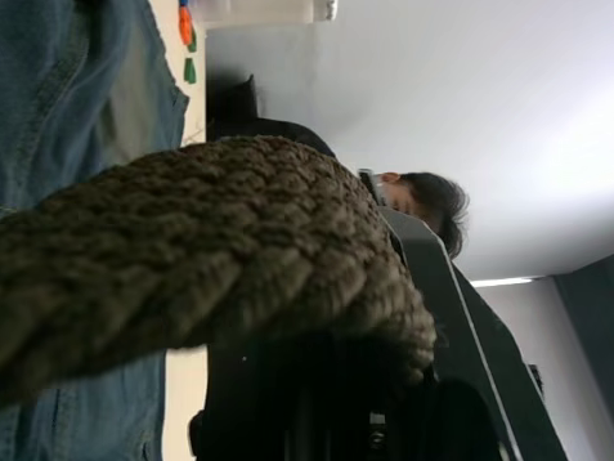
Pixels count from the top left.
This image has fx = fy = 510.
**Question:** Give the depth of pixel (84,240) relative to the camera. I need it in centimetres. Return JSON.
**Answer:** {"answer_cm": 5.2}

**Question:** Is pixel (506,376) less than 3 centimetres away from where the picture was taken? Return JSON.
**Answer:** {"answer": false}

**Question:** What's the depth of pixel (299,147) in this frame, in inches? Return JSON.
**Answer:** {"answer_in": 2.7}

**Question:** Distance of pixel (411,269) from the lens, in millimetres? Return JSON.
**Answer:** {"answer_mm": 71}

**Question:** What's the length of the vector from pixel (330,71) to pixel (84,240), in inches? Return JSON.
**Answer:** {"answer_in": 41.6}

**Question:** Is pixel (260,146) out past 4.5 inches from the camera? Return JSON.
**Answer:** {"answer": false}

